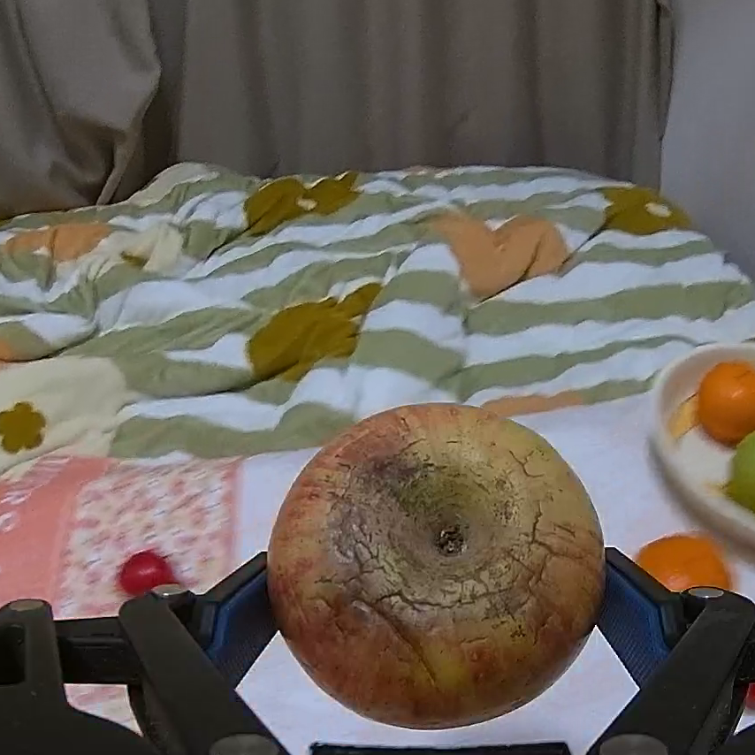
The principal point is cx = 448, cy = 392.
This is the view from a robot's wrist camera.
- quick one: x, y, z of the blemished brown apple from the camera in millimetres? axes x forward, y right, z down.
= (115, -2, 28)
